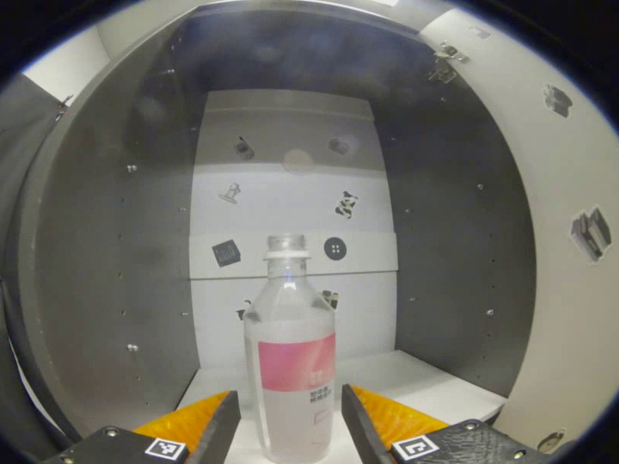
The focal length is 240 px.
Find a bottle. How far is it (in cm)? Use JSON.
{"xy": [289, 318], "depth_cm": 14.4}
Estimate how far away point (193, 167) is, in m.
0.41
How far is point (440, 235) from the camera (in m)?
0.32
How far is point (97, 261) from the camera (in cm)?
13.4
